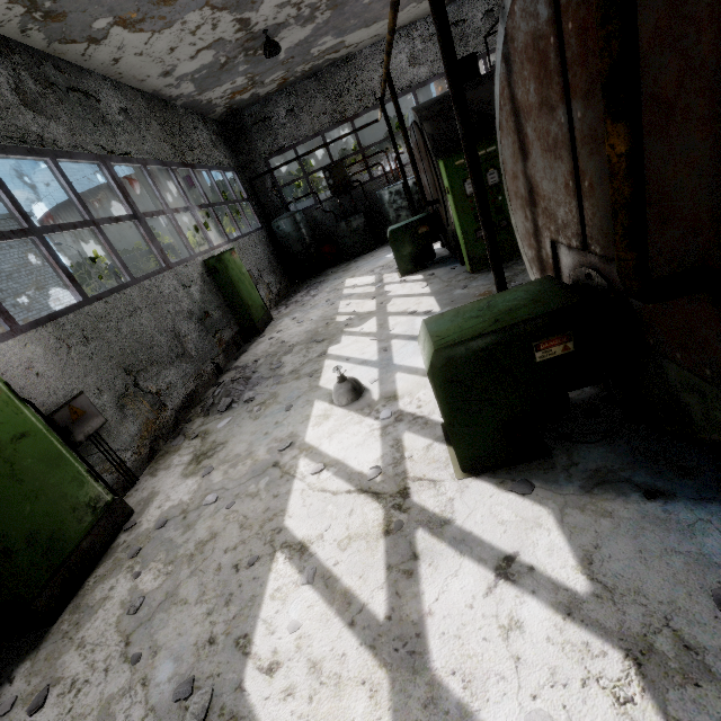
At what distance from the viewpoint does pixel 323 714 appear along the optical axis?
2.19 meters

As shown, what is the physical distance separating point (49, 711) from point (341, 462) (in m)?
3.08

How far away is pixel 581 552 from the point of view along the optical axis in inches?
95.2

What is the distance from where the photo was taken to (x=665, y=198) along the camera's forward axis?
1.87 meters

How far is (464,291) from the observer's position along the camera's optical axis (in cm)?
743

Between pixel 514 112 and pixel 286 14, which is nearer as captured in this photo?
pixel 514 112

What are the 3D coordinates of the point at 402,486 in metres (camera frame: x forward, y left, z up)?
(3.52, -0.41, -1.23)

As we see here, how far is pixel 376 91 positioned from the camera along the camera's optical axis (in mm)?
14141

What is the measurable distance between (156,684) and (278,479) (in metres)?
1.99

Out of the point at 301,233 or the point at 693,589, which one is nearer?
the point at 693,589

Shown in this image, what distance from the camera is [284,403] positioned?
607 centimetres

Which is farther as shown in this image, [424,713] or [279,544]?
[279,544]

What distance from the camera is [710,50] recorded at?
4.60 feet

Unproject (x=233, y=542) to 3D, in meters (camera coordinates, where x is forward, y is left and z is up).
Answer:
(3.73, 1.31, -1.88)

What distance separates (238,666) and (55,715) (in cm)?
161

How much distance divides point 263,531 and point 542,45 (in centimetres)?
468

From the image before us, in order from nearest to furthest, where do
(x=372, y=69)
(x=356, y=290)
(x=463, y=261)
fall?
1. (x=463, y=261)
2. (x=356, y=290)
3. (x=372, y=69)

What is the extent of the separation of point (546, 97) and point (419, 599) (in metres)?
3.74

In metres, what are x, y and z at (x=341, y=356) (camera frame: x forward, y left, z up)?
(6.91, 0.36, 0.08)

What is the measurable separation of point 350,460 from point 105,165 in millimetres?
7993

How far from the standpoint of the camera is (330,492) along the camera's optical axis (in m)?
3.82

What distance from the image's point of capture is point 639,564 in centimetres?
224

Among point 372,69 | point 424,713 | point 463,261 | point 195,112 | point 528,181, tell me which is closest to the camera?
point 424,713
